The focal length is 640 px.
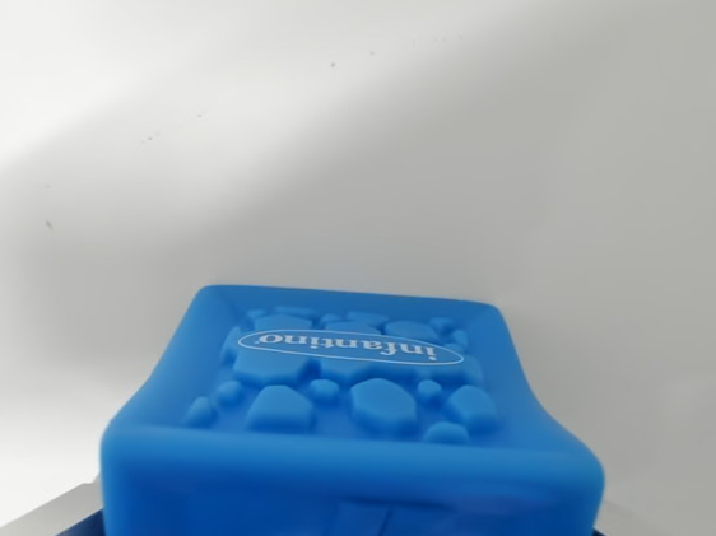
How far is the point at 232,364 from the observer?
0.086m

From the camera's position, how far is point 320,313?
0.102 meters

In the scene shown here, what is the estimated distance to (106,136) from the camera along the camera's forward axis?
10.5cm

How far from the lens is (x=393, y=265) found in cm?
11.1

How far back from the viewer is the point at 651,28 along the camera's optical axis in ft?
0.329

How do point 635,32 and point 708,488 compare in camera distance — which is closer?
point 635,32

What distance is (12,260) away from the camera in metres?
0.111

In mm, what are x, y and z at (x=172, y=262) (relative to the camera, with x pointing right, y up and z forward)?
(-32, 1, 111)

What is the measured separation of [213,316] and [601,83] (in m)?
0.071

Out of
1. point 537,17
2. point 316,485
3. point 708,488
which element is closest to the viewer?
point 316,485

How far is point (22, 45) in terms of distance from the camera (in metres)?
0.101

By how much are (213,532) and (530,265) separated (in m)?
0.067

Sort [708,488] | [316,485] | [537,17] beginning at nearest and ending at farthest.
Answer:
[316,485] → [537,17] → [708,488]

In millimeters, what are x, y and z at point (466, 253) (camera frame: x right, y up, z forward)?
(19, 2, 110)

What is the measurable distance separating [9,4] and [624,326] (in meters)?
0.113

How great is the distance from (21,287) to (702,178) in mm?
116

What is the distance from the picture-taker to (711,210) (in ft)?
0.356

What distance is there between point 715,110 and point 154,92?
89 millimetres

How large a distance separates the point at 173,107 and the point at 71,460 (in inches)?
2.73

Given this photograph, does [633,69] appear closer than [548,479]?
No

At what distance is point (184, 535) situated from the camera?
0.073 meters

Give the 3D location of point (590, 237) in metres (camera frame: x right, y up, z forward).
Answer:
(0.039, 0.005, 0.110)

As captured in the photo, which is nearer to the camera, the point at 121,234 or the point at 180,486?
the point at 180,486
